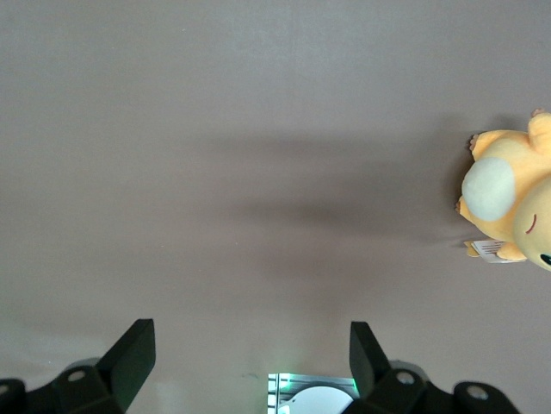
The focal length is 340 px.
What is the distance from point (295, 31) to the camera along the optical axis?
0.446 m

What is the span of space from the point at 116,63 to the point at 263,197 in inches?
10.95

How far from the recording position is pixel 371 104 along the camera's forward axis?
1.575 feet

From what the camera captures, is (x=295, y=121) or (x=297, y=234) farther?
(x=297, y=234)

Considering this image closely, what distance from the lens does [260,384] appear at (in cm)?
71.4

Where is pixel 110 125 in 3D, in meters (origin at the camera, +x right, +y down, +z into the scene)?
(-0.251, -0.116, 0.506)

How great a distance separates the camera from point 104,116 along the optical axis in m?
0.501

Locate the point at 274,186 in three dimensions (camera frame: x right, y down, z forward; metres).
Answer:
(-0.010, -0.027, 0.533)

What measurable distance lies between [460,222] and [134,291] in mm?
575

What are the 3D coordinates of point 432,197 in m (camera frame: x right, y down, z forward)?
(0.237, -0.010, 0.534)

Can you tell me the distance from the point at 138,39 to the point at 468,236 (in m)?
0.571

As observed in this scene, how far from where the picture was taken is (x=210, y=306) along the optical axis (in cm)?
63.6

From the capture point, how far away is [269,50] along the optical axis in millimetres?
456

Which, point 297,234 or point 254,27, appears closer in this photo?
point 254,27

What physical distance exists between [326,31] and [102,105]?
1.087ft

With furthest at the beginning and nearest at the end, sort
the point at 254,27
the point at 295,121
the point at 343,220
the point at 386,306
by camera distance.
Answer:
1. the point at 386,306
2. the point at 343,220
3. the point at 295,121
4. the point at 254,27

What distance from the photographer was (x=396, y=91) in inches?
18.58

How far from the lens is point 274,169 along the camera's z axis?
52.2 centimetres

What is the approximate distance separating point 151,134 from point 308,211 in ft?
0.875

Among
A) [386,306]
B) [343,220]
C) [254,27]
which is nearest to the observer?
[254,27]

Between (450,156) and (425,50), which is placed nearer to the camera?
(425,50)

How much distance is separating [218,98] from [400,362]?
1.892 ft

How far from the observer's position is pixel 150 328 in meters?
0.132
